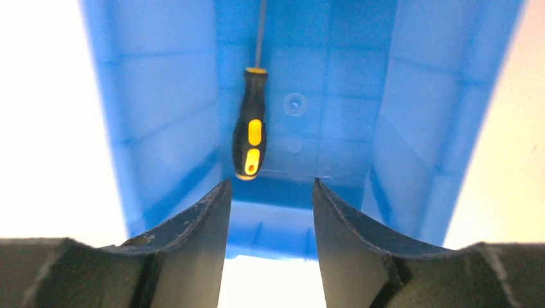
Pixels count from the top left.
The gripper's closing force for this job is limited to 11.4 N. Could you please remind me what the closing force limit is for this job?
11.4 N

How big is the depth gap between the point at [225, 176] and the point at [125, 164], in cm?
11.5 centimetres

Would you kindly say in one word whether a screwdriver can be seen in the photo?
Yes

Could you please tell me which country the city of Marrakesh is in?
Morocco

Which one is closer to the lens, the point at [202, 263] or the bin at [418, 115], in this image?
The point at [202, 263]

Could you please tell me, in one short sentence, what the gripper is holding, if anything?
The gripper isn't holding anything.

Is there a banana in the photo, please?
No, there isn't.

From this vantage point, how far off is the point at [321, 199], in cm?
12.1 centimetres

